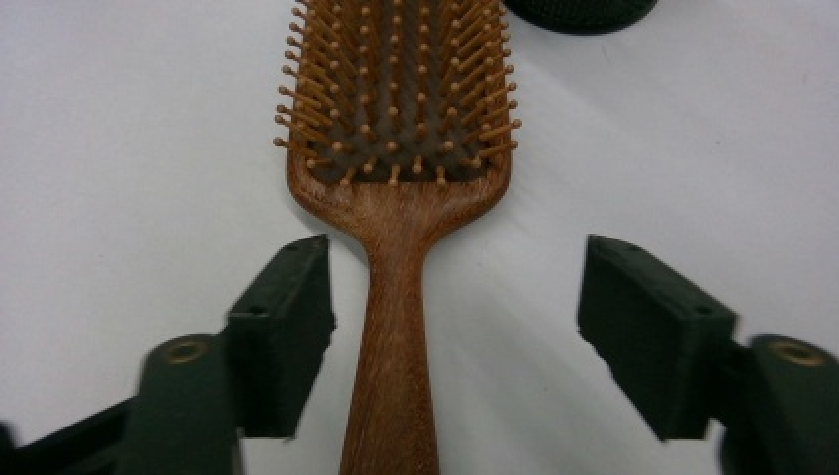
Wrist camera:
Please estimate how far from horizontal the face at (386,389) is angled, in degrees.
4
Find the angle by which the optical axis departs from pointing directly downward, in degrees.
21
